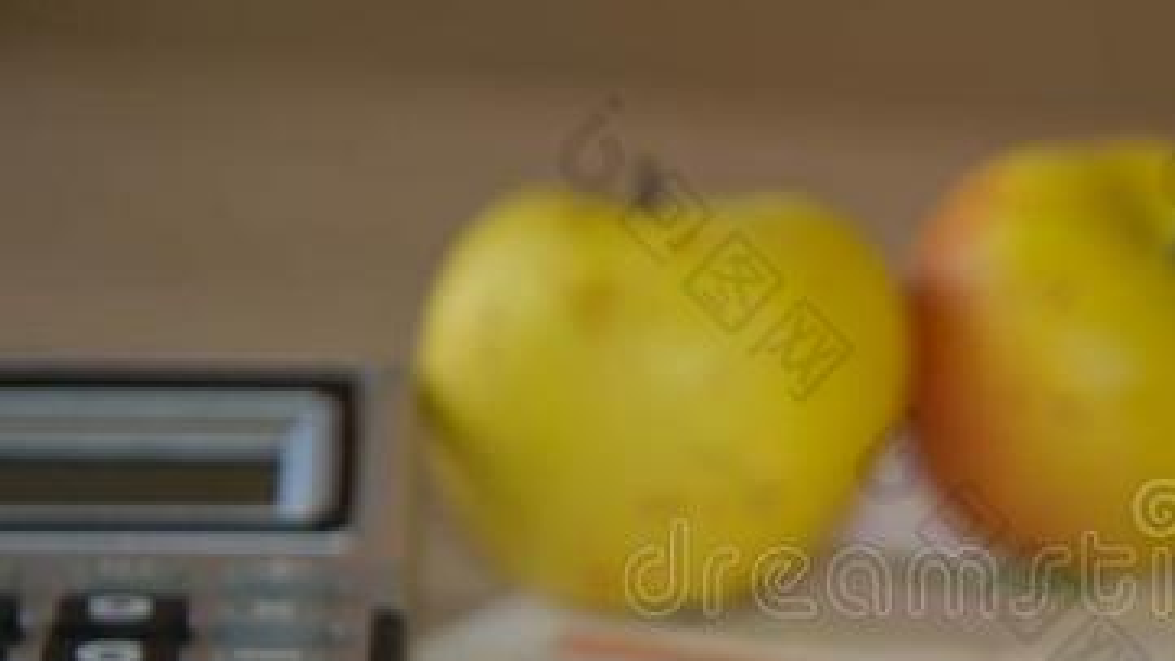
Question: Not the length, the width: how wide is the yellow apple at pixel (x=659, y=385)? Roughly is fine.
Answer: I'd estimate 0.07 metres.

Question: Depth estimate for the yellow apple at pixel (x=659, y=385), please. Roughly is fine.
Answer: Depth: 0.63 metres.

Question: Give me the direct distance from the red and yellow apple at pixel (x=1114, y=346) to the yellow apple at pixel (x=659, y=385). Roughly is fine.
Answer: About 0.07 metres, straight-line.

